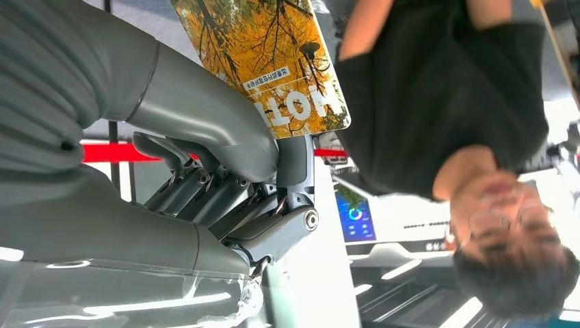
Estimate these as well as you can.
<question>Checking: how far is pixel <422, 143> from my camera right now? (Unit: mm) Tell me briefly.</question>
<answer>Relative to the camera, pixel <422, 143> sits at a depth of 631 millimeters.</answer>
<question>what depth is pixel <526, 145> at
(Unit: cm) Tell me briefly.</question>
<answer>From the viewpoint of this photo, pixel <526, 145> is 60.5 centimeters away.</answer>
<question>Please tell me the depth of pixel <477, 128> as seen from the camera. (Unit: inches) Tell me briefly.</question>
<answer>Seen from the camera, pixel <477, 128> lies at a depth of 23.7 inches.</answer>
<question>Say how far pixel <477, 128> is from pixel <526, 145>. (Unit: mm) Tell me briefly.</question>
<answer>The real-world distance between pixel <477, 128> and pixel <526, 145> is approximately 111 millimeters.</answer>
